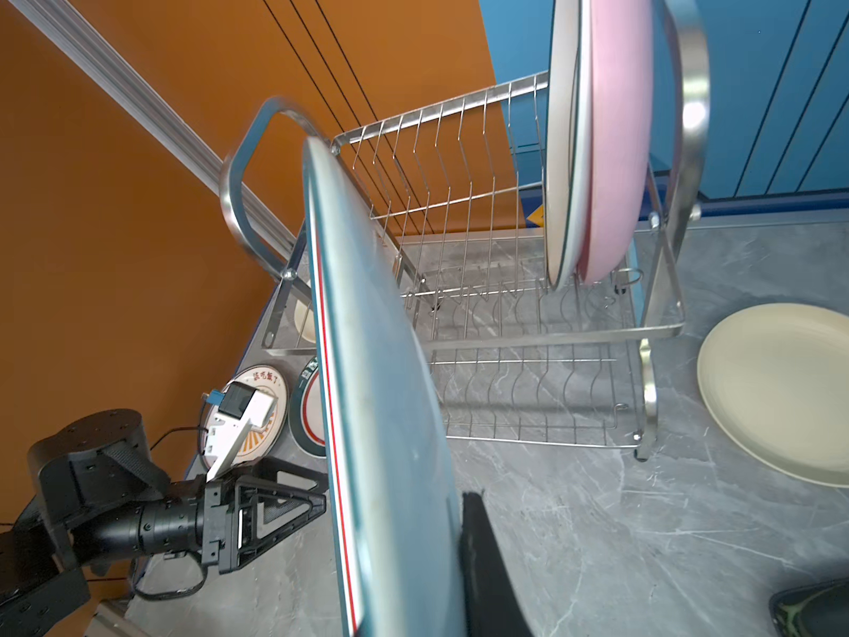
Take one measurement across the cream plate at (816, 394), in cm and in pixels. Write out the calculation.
True span ≈ 19.0 cm
Edge pixels: (788, 474), (847, 315)
Apparent span = √((847 − 788)² + (474 − 315)²) = 170 px
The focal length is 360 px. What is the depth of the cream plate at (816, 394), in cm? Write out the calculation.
Depth = focal length × true span ÷ apparent span = 360 × 19.0 ÷ 170 = 40.2 cm
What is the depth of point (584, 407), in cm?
49.3
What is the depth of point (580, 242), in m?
0.185
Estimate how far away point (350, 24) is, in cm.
47.0
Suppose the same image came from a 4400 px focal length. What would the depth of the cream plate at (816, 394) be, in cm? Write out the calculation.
Depth = focal length × true span ÷ apparent span = 4400 × 19.0 ÷ 170 = 491.8 cm
